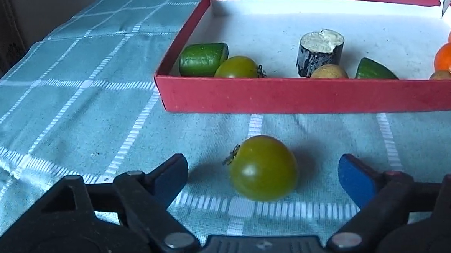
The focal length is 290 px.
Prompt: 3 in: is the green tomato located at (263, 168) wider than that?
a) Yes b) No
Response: b)

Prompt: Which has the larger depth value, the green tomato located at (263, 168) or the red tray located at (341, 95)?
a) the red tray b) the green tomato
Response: a)

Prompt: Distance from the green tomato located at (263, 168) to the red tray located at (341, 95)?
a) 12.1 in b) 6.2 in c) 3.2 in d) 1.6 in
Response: c)

